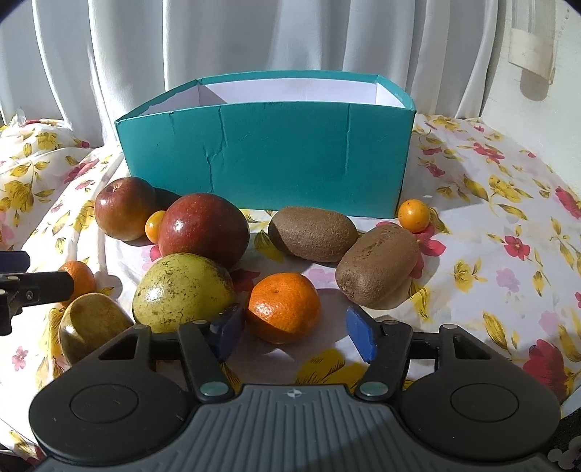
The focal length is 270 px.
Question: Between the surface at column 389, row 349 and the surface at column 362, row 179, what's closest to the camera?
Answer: the surface at column 389, row 349

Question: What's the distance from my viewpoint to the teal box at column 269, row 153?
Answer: 214 millimetres

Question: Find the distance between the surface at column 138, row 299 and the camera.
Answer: 134 millimetres

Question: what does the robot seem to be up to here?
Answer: it seems to be reaching in to pick up one of the round items on the table.

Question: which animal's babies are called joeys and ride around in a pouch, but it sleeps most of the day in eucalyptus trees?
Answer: the koala

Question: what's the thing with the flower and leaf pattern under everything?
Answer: it looks like a white tablecloth printed with colorful flowers and leaves.

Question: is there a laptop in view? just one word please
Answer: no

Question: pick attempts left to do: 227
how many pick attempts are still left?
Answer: 227 pick attempts

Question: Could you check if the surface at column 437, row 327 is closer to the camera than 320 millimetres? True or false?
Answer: true

